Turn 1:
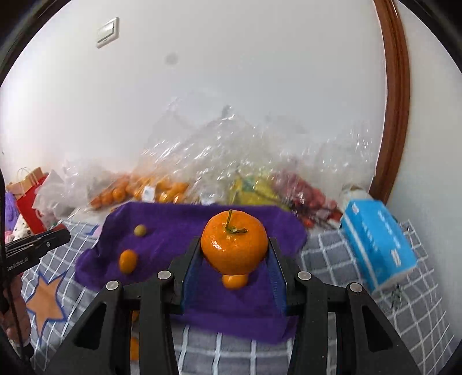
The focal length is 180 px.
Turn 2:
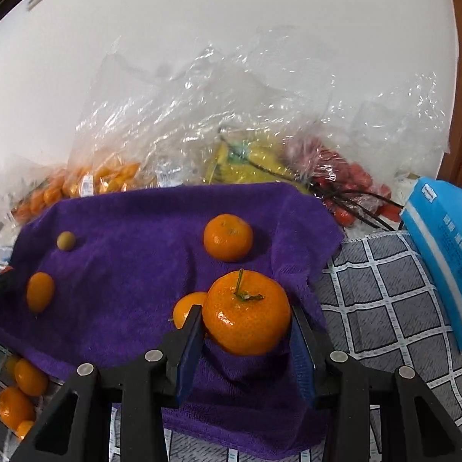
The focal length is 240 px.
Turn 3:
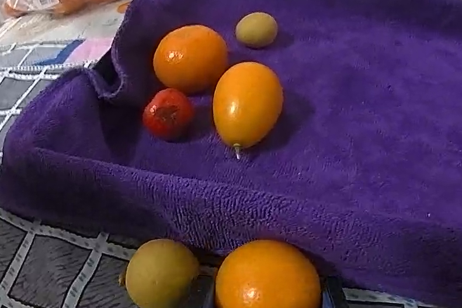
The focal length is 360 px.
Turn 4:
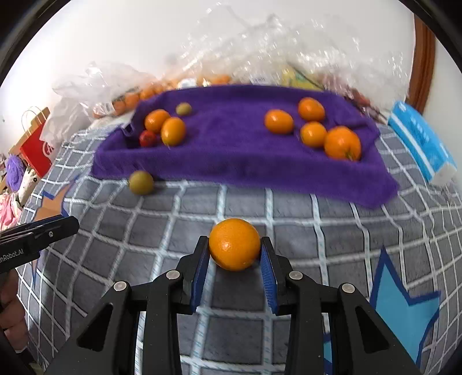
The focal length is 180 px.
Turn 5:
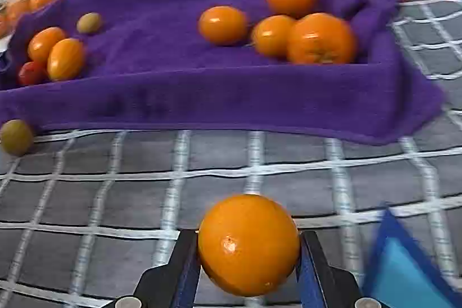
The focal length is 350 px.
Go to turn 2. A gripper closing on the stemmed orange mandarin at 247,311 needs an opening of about 4 cm.
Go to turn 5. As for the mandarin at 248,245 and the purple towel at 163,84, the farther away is the purple towel.
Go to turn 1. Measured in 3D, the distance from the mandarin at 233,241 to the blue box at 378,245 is 23 cm.
